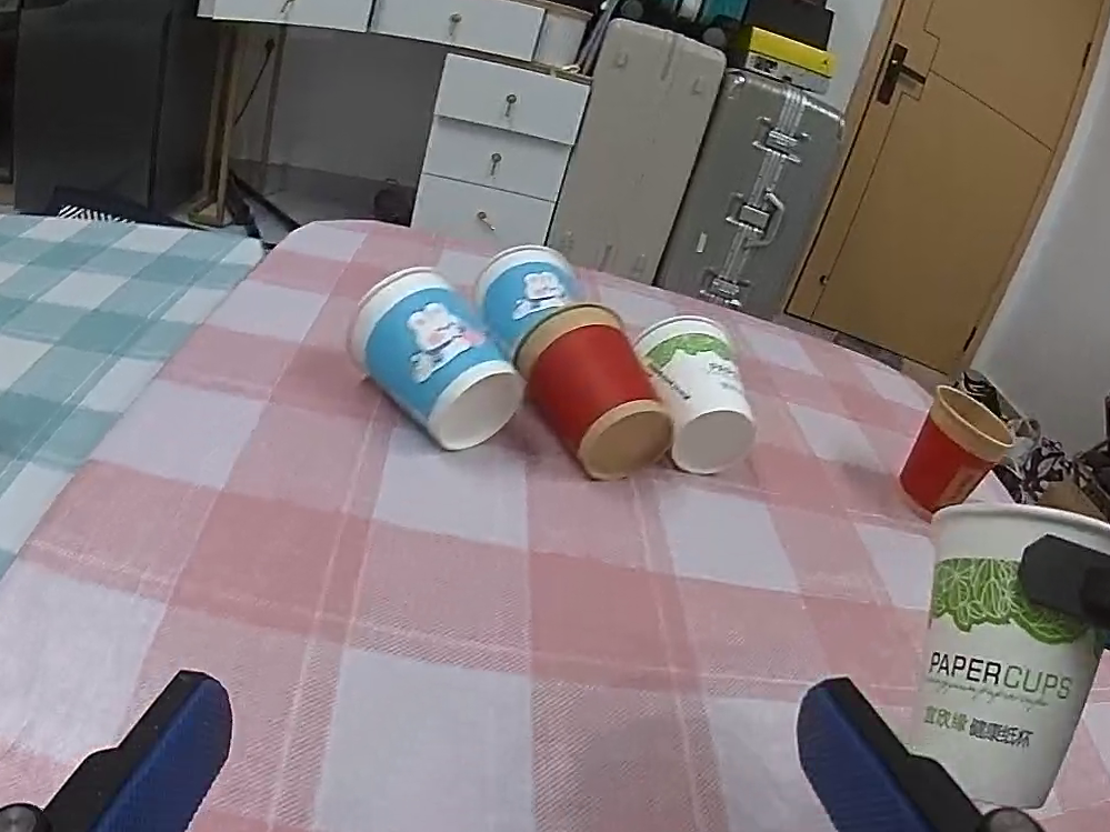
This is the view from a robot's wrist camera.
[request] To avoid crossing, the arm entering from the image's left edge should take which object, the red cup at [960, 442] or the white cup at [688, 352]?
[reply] the white cup
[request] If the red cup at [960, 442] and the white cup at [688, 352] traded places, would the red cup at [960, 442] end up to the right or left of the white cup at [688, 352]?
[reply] left
